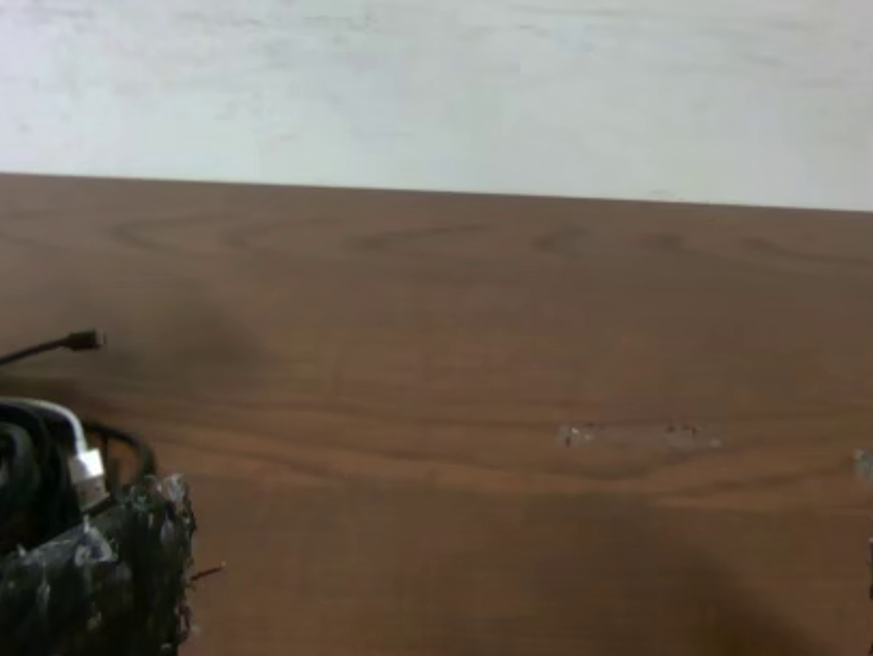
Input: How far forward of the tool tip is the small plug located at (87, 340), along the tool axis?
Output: approximately 0.291 m
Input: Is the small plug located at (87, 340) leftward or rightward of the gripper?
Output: left
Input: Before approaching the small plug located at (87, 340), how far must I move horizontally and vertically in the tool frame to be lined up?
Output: left 0.256 m / down 0.123 m
